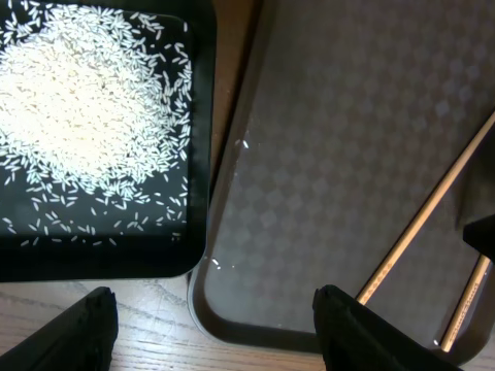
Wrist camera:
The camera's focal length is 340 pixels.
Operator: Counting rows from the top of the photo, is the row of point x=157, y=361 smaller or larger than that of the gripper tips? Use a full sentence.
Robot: The row number is larger for point x=157, y=361.
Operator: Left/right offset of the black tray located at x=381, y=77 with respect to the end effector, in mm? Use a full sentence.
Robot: The lateral shift required before the jaws line up with the black tray located at x=381, y=77 is 134 millimetres to the right.
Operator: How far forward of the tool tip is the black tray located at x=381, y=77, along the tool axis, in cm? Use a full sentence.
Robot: Looking down the gripper's axis, the fingertips are behind the black tray located at x=381, y=77 by 20.6 centimetres.
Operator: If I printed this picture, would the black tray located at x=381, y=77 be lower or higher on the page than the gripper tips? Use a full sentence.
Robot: The black tray located at x=381, y=77 is higher in the picture.
